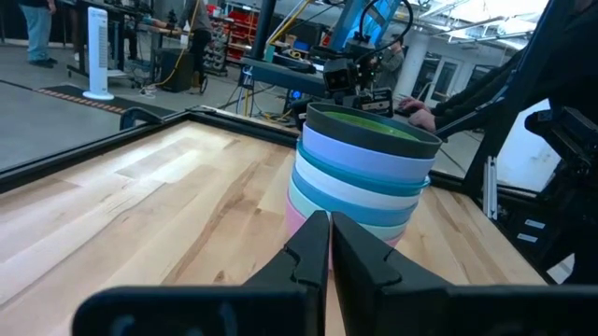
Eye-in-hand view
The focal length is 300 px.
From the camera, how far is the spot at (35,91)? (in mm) 2603 millimeters, roughly.
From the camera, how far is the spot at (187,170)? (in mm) 407 millimeters, roughly.
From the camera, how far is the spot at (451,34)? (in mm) 3961 millimeters, roughly.
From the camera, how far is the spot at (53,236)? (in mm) 264 millimeters, roughly.
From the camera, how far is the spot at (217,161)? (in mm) 445 millimeters, roughly.
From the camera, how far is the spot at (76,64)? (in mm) 3488 millimeters, roughly.
